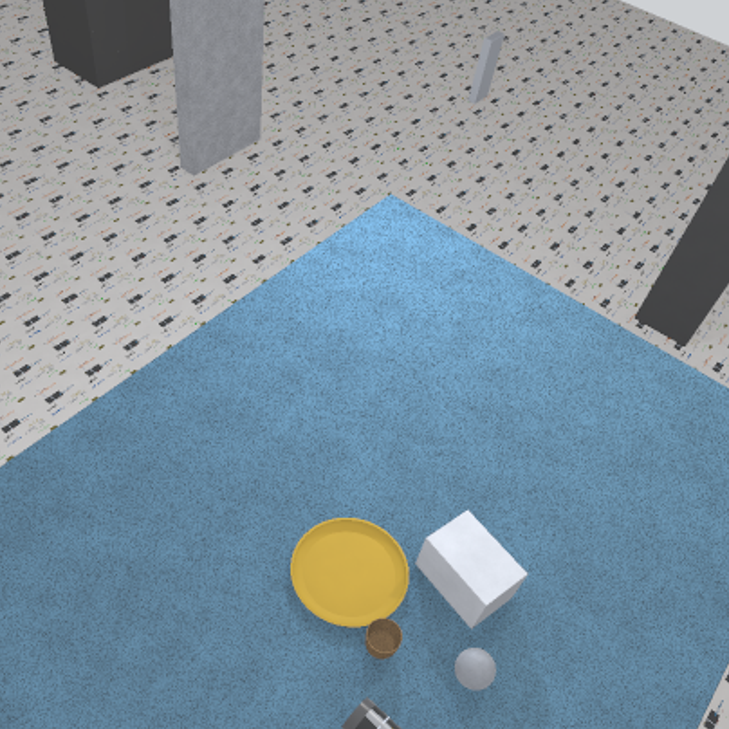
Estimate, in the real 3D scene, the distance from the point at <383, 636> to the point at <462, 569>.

around 151 millimetres

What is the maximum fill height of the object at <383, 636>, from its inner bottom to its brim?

around 34 millimetres

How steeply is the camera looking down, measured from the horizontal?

around 47°

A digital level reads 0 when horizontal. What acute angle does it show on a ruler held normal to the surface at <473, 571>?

around 90°

